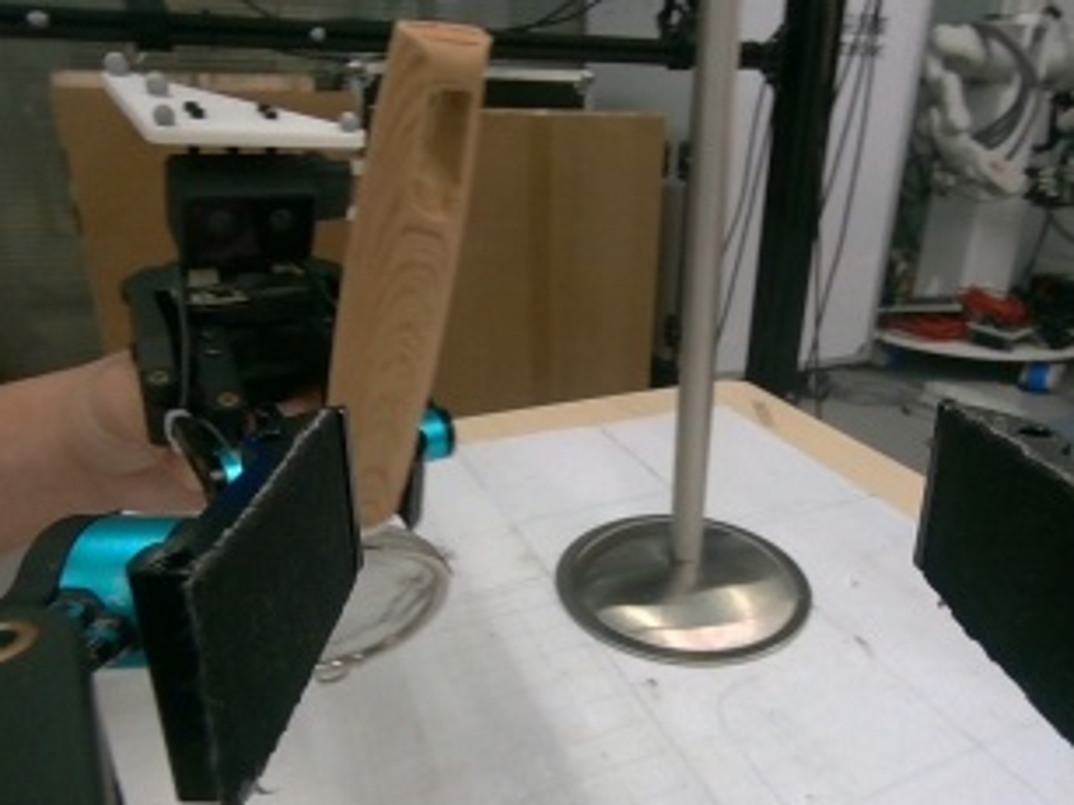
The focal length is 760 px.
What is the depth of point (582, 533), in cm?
50.3
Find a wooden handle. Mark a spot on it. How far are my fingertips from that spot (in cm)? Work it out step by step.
Where the fingertips would meet: pixel (620, 462), depth ≈ 11.2 cm
Wooden handle: pixel (421, 138), depth ≈ 13.0 cm
Ahead = object depth − fingertip depth = 13.0 − 11.2 = 1.8 cm
Right of the fingertips ≈ -3.3 cm
Down from the fingertips ≈ -5.5 cm
Straight-line distance = √(ahead² + right² + down²) = √(1.8² + (-3.3)² + (-5.5)²) = 6.7 cm
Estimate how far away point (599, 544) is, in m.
0.48
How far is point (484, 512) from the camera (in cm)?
52.8
